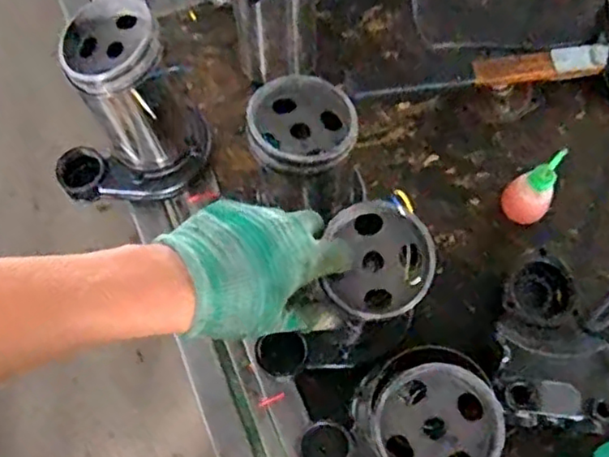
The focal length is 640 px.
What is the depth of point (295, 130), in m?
0.52
